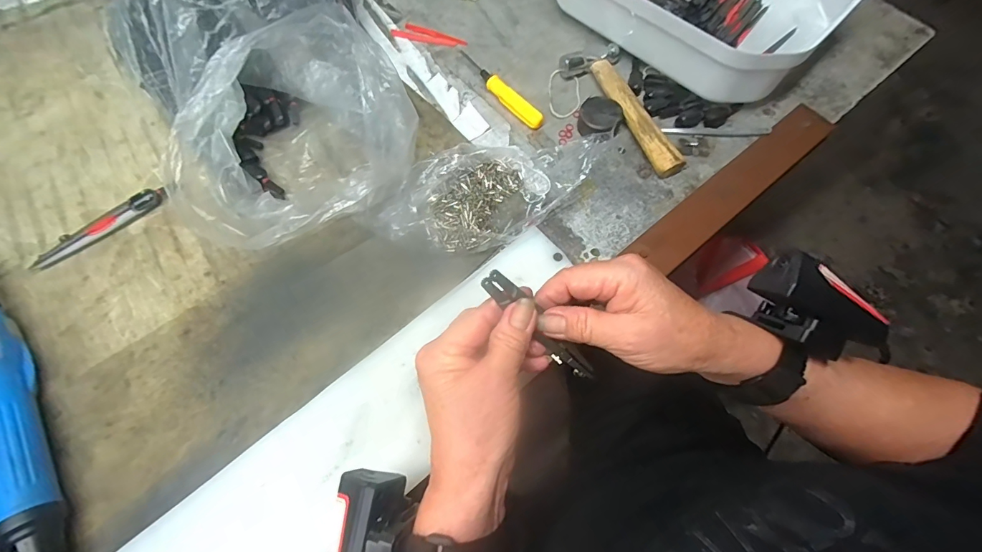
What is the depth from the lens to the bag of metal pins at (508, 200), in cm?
36.9
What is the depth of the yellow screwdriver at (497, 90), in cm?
42.0
